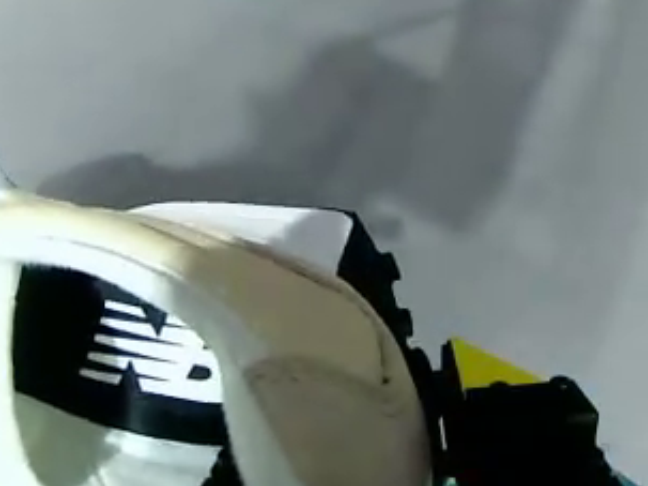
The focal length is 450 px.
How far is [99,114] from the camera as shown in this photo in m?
0.347

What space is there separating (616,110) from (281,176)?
32.2 cm

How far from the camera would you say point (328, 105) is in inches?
13.81

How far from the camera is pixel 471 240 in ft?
1.176

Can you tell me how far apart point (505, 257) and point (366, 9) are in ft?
0.801

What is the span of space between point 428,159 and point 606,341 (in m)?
0.248

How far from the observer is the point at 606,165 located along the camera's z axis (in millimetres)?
359

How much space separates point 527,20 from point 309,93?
215mm

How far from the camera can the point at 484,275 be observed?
360 mm

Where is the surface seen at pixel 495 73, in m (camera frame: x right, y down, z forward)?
(0.145, -0.146, 0.352)

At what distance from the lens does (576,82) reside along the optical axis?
354 mm

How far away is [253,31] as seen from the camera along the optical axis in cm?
34.7

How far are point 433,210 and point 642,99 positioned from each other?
0.256m

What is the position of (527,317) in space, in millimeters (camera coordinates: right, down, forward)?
(173, 70, 363)

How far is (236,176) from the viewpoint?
1.155ft

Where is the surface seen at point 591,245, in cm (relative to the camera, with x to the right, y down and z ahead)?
(24.1, 0.8, 36.1)

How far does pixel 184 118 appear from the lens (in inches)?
13.73

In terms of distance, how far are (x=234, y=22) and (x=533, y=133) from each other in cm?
27.8
